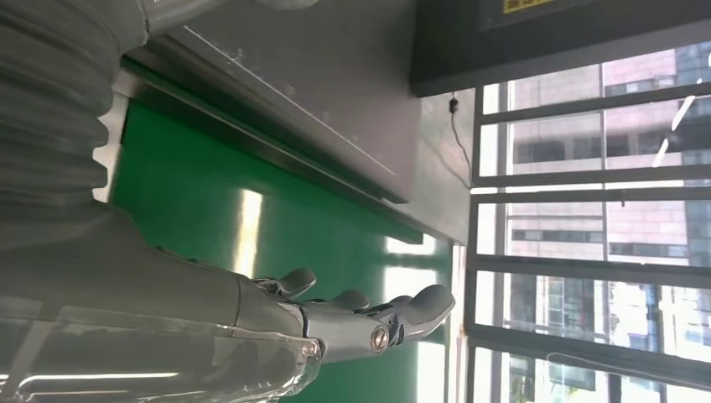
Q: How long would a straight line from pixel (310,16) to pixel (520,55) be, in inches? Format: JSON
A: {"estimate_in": 10.2}
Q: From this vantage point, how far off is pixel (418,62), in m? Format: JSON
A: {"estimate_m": 0.505}
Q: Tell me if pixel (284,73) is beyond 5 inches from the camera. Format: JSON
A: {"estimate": true}
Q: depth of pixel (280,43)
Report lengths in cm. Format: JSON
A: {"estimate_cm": 30.3}
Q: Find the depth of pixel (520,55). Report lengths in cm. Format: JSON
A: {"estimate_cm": 43.0}
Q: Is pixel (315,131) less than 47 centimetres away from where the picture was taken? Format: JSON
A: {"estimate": true}
